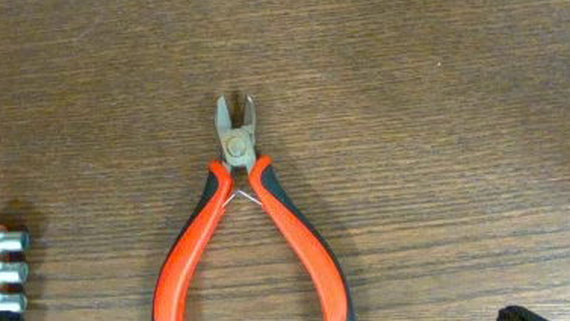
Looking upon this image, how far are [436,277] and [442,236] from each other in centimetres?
1.6

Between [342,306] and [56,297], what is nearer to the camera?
[342,306]

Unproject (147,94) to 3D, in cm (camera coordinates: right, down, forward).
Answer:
(-6.0, -2.8, 21.0)

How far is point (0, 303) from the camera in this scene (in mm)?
191

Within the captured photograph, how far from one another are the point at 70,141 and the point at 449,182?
0.522 ft

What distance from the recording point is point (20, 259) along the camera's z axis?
0.667 feet

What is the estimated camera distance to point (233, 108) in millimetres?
205

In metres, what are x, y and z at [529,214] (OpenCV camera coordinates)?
(0.092, 0.020, 0.189)

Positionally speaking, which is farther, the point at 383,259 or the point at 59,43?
the point at 59,43

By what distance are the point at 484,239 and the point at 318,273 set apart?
0.065 m

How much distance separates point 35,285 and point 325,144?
13.5cm

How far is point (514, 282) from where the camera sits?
0.186 m

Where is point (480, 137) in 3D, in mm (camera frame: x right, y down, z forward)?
(76, -9, 195)

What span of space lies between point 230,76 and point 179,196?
0.055 m

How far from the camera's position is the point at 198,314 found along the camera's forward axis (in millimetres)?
194

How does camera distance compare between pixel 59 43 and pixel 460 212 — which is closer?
pixel 460 212

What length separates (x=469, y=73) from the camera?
0.199m

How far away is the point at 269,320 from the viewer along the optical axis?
0.192 meters

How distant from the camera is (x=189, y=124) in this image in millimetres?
206

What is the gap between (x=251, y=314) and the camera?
19.3cm
